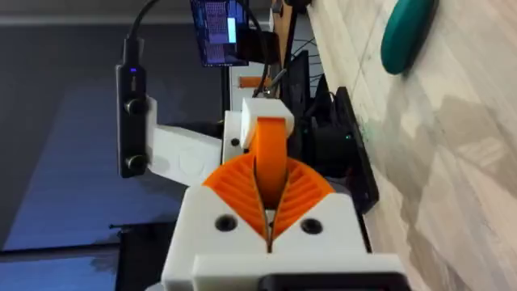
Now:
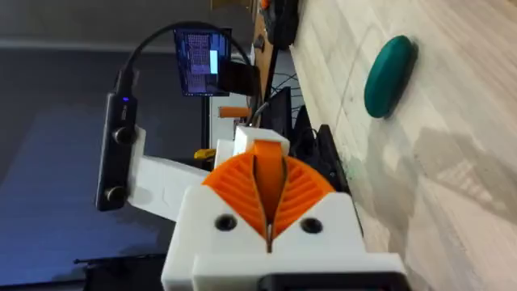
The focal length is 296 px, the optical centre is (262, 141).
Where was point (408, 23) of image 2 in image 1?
out of view
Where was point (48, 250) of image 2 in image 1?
[85, 217]
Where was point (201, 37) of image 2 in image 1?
[219, 4]
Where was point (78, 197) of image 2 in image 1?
[109, 168]
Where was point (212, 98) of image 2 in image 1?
[231, 68]
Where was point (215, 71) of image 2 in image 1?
[233, 40]
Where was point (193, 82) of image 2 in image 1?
[212, 53]
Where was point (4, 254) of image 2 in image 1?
[48, 219]
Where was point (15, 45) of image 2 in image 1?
[39, 22]
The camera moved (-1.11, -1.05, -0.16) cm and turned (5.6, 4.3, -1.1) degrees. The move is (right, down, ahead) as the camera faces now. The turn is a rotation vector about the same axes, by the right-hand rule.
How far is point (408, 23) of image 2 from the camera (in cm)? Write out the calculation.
Same point in image 1: out of view, so can't triangulate
Depth by eye ≈ 29.8 cm
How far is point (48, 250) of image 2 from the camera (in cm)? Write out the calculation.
Same point in image 1: (85, 217)
Lens distortion: small
Without the rotation = (85, 217) rotated by (-5.6, -4.3, 1.1) degrees = (45, 250)
Disparity in x = 45 - 48 = -3 px, too small to triangulate
Depth by eye ≈ 167.3 cm
